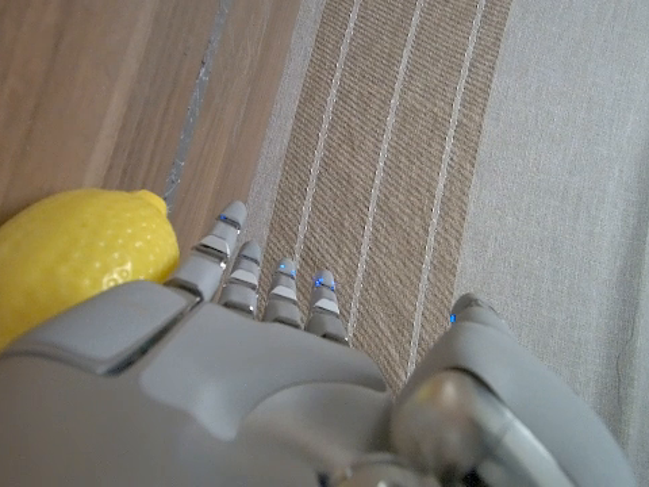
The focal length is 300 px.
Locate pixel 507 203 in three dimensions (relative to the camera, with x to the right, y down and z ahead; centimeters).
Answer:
(30.1, -6.0, 51.7)

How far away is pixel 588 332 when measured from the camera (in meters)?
0.517

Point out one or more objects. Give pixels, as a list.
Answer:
- lemon [62, 268]

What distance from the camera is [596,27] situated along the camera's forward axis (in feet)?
1.854

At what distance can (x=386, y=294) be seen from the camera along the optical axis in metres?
0.475

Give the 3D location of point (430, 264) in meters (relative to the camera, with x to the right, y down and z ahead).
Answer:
(0.168, 0.031, 0.489)

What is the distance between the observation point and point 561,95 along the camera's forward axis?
54.9 centimetres

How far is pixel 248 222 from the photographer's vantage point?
0.460 meters

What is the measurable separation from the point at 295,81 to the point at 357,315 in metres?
0.367

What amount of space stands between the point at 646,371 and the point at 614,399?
72mm

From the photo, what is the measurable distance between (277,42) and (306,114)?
0.102m

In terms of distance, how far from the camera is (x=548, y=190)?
1.736 feet

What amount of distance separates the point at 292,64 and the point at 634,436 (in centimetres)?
79.6

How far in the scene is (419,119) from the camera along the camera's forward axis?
0.514 metres

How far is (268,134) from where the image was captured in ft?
1.589
